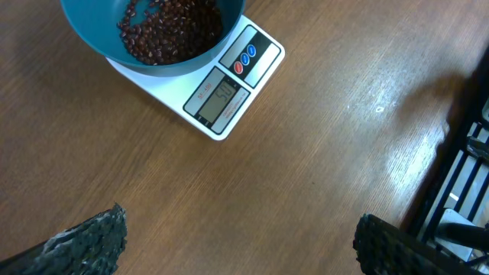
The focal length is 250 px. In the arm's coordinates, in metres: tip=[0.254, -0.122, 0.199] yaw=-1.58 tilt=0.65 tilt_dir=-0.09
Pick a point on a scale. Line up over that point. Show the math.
Scale: at (209, 95)
Going straight down, the gripper lands at: (232, 198)
Error right in the image ~ -0.030 m
Error up in the image ~ 0.123 m
Image right, in the arm's axes = (cos(yaw), sin(yaw)) = (cos(-1.58), sin(-1.58)) = (-0.009, -1.000)
Image up, in the arm's axes = (-sin(yaw), cos(yaw)) = (1.000, -0.009)
Move = error right * image right + error up * image up = -0.030 * (-0.009, -1.000) + 0.123 * (1.000, -0.009) = (0.123, 0.029) m
Target = tip + move = (0.254, -0.122) + (0.123, 0.029) = (0.377, -0.093) m
Length of the move = sqrt(0.123**2 + 0.029**2) = 0.126 m
Already lined up (within 0.02 m)? 0.126 >= 0.02, so no
